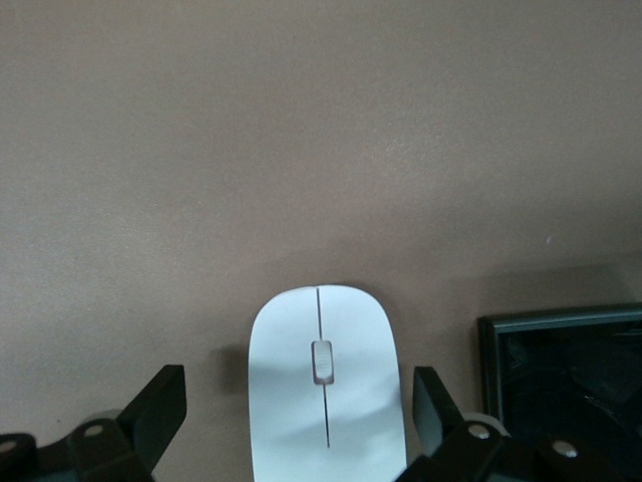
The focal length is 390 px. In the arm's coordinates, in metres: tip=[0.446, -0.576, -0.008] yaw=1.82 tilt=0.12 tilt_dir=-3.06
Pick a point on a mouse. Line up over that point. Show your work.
Mouse: pixel (324, 387)
Going straight down, the gripper lands at: (299, 392)
Error right in the image ≈ 0.010 m
Error up in the image ≈ 0.011 m
Image right, in the arm's axes = (cos(yaw), sin(yaw)) = (cos(1.82), sin(1.82)) = (-0.247, 0.969)
Image up, in the arm's axes = (-sin(yaw), cos(yaw)) = (-0.969, -0.247)
Move = error right × image right + error up × image up = 0.010 × (-0.247, 0.969) + 0.011 × (-0.969, -0.247) = (-0.013, 0.007) m
Goal = tip + move = (0.446, -0.576) + (-0.013, 0.007) = (0.433, -0.569) m
Distance to move = √((-0.013)² + 0.007²) = 0.015 m
Lined up before the move (within 0.02 m)? 0.015 < 0.02, so yes
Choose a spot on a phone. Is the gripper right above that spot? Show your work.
Phone: pixel (568, 377)
Going straight down, the gripper lands at: (299, 392)
Error right in the image ≈ 0.105 m
Error up in the image ≈ 0.008 m
Image right, in the arm's axes = (cos(yaw), sin(yaw)) = (cos(1.82), sin(1.82)) = (-0.247, 0.969)
Image up, in the arm's axes = (-sin(yaw), cos(yaw)) = (-0.969, -0.247)
Move = error right × image right + error up × image up = 0.105 × (-0.247, 0.969) + 0.008 × (-0.969, -0.247) = (-0.034, 0.100) m
Goal = tip + move = (0.446, -0.576) + (-0.034, 0.100) = (0.412, -0.476) m
Distance to move = √((-0.034)² + 0.100²) = 0.106 m
Lined up (within 0.02 m)? 0.106 ≥ 0.02, so no
